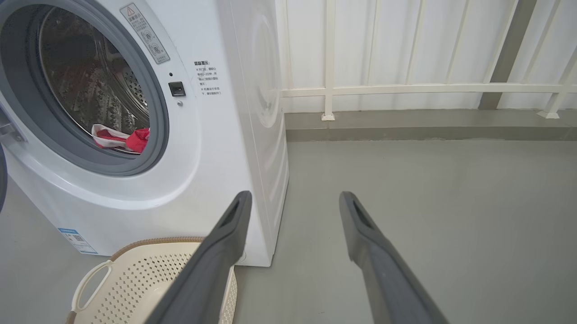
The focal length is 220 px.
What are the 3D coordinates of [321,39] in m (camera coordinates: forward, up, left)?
(1.095, 0.614, -0.167)

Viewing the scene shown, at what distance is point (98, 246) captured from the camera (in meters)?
0.614

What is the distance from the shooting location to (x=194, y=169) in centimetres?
42.0

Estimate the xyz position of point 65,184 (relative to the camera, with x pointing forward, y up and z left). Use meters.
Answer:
(0.495, -0.051, 0.521)

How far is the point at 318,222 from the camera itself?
0.719m

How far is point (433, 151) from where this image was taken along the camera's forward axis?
1006 mm

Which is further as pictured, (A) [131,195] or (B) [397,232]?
(B) [397,232]

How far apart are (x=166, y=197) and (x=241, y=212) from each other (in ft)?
1.531

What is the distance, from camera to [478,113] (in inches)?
45.39

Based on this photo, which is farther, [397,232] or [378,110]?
[378,110]

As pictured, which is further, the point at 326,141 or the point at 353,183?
the point at 326,141

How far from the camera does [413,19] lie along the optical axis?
1.011 meters

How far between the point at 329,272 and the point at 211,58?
54.8 centimetres

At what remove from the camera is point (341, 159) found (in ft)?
3.336

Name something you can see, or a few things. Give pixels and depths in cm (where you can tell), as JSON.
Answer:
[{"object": "grey rubber ring", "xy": [160, 125]}, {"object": "clothes", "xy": [135, 140], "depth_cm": 50.0}]

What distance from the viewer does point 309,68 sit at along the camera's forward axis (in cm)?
117.3

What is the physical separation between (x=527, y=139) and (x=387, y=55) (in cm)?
77.4

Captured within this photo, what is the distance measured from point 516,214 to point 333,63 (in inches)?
36.46
